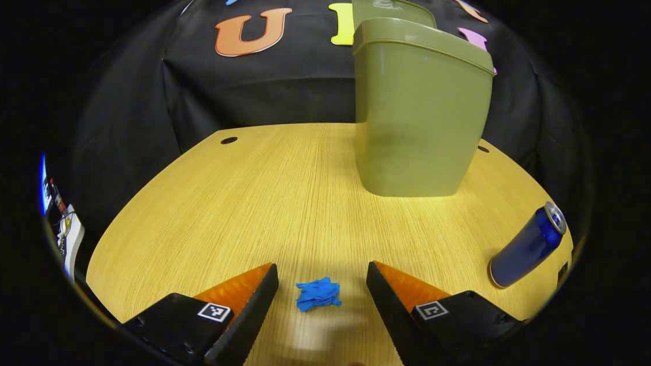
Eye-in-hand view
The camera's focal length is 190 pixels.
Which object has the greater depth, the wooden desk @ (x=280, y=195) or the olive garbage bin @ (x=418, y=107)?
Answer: the wooden desk
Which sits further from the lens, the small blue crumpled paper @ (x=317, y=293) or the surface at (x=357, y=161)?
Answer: the surface at (x=357, y=161)
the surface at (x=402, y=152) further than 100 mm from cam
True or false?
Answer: true
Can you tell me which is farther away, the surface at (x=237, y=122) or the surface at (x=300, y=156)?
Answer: the surface at (x=237, y=122)
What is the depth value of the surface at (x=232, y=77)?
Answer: 499 mm
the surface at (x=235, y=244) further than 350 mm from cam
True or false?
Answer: false
